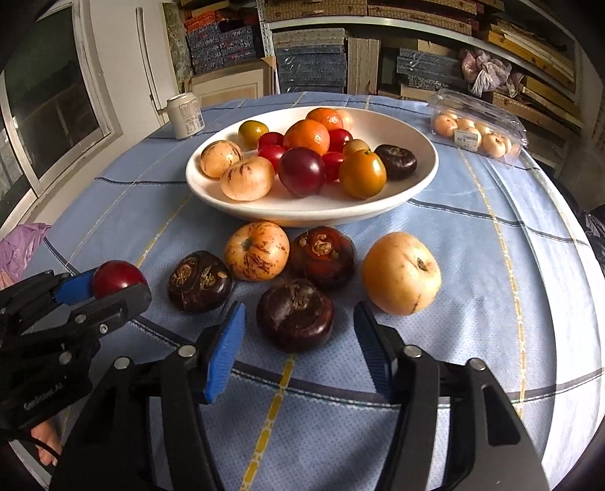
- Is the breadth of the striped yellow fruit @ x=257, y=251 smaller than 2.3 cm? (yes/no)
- No.
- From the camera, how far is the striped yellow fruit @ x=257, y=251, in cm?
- 13.1 cm.
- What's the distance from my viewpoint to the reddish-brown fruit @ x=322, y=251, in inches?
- 5.4 in.
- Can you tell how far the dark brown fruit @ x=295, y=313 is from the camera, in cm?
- 11.4 cm.
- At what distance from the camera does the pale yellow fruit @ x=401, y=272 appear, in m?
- 0.107 m.
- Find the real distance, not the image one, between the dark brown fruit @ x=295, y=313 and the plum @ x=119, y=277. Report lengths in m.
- 0.107 m.
